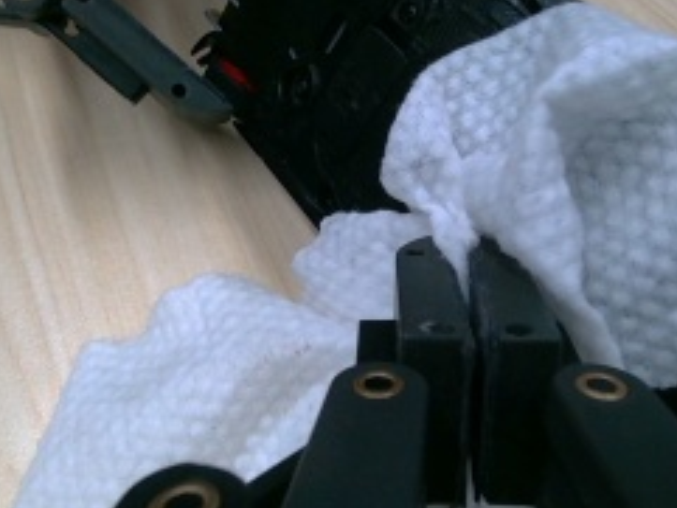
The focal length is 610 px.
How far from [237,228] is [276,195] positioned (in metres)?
0.014

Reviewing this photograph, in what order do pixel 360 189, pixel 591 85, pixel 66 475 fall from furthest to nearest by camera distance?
pixel 360 189 > pixel 66 475 > pixel 591 85

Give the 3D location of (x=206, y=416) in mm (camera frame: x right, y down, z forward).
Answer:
(-19, 24, 92)

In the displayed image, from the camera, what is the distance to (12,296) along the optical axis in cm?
14.8

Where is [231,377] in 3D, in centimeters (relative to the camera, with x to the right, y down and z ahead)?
(-1.6, 1.8, 9.4)

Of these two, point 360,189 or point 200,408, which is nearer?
point 200,408

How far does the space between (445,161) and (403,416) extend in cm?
4.4

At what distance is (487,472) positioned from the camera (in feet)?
0.241

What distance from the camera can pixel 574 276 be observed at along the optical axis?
0.080 metres

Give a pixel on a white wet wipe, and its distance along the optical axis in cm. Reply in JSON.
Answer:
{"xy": [641, 200], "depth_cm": 7.9}

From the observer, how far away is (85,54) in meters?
0.144

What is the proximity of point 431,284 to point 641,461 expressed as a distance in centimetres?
3.6

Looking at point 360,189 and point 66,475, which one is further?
point 360,189

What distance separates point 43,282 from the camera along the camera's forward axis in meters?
0.149

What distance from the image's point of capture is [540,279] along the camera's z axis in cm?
8.0

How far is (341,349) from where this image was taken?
3.74 inches

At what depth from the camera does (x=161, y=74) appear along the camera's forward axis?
139 millimetres

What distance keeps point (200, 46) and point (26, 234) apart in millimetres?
65
